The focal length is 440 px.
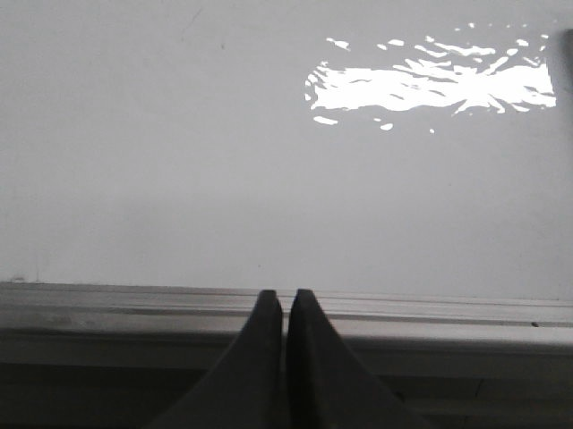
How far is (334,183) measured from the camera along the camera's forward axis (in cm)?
19.9

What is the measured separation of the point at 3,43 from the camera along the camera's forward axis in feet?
0.699

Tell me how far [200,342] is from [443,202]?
120mm

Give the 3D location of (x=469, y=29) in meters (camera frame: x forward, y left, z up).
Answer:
(0.213, -0.087, 0.080)

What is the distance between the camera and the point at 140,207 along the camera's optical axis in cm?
19.8

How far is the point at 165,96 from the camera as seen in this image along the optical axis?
8.19 inches

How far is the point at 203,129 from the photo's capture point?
205 mm

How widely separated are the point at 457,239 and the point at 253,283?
0.091m

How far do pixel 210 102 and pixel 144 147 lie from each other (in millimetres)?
37

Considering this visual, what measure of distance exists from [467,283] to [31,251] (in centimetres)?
18.9

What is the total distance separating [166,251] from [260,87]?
0.087m

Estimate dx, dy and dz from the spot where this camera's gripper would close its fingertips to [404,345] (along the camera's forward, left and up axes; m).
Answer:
(0.064, -0.048, -0.028)

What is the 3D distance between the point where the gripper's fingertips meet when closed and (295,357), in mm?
22

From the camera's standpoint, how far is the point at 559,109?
0.672ft

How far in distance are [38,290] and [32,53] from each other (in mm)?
112

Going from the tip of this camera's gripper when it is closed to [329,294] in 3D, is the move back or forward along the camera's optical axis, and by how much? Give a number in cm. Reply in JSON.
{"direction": "forward", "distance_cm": 7.3}

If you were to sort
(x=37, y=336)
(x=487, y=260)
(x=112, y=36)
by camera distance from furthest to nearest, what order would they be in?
(x=112, y=36) → (x=487, y=260) → (x=37, y=336)

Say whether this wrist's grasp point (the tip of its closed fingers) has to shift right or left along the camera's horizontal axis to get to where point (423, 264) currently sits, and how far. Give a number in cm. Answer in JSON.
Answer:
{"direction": "right", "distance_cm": 6.0}

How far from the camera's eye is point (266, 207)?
19.7 centimetres

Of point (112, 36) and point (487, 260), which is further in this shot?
point (112, 36)

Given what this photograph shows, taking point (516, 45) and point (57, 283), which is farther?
point (516, 45)

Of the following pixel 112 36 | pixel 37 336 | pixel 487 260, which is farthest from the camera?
pixel 112 36

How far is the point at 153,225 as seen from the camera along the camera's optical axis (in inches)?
7.71

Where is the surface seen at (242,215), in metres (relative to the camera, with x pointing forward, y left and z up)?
(0.197, 0.020, -0.009)

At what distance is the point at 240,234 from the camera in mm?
195

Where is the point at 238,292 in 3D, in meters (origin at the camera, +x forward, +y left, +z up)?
(0.189, 0.021, -0.041)
